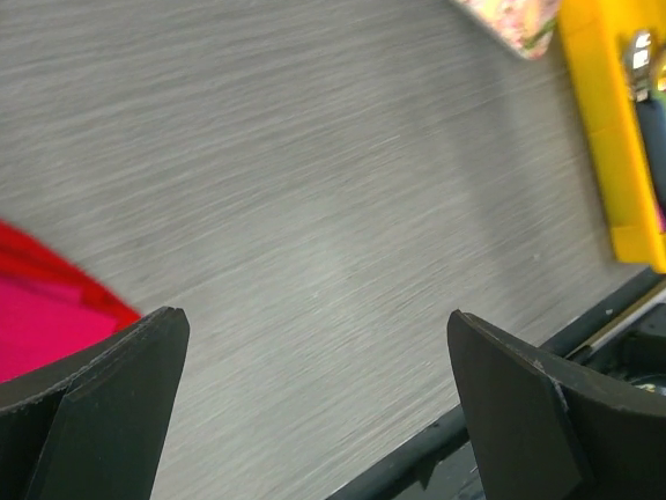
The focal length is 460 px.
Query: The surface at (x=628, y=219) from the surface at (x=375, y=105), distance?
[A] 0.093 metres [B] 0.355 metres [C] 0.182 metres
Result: B
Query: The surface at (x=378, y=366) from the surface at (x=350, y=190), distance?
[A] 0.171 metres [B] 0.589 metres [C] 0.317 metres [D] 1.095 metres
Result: A
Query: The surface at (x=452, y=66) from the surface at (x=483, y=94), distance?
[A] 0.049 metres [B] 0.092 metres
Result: A
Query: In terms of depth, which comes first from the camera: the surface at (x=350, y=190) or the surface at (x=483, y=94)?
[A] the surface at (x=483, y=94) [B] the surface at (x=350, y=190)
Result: B
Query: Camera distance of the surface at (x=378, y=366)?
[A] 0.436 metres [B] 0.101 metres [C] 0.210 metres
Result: A
